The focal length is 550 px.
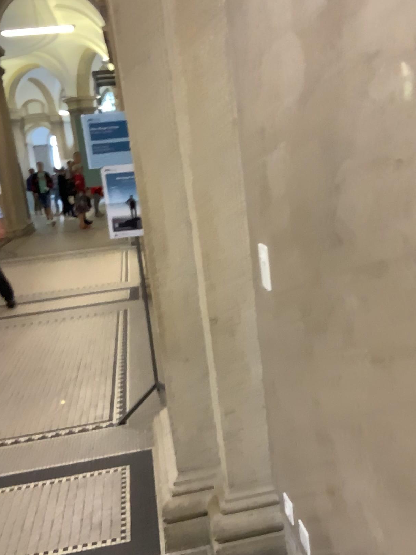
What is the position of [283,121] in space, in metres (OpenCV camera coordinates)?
(0.18, -0.38, 1.32)

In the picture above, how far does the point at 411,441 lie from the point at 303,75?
74 centimetres

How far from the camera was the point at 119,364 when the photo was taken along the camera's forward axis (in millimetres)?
4213

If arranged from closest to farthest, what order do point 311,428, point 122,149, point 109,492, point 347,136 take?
point 347,136
point 311,428
point 109,492
point 122,149

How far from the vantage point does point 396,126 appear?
30.9 inches

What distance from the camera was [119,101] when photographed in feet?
6.27

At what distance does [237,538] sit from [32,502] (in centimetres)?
111

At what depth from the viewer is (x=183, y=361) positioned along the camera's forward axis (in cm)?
215

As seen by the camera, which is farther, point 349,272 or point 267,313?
point 267,313

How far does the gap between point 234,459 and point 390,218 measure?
4.85 feet

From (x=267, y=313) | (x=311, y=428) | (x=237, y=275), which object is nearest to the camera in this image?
(x=311, y=428)

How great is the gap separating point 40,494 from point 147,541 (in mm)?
701

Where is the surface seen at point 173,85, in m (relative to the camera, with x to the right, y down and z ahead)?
(-0.12, -0.66, 1.88)

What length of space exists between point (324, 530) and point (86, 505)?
1.44 metres

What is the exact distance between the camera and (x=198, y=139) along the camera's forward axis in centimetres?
183

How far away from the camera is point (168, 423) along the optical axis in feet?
7.37

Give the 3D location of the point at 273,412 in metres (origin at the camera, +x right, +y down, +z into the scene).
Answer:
(0.23, 0.48, 1.94)

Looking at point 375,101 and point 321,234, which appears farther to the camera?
point 321,234

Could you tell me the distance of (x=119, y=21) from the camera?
1878 millimetres

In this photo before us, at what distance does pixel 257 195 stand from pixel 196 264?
42 cm

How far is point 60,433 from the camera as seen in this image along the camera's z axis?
330cm

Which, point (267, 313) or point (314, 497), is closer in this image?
point (314, 497)

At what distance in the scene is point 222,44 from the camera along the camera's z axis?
1.76m
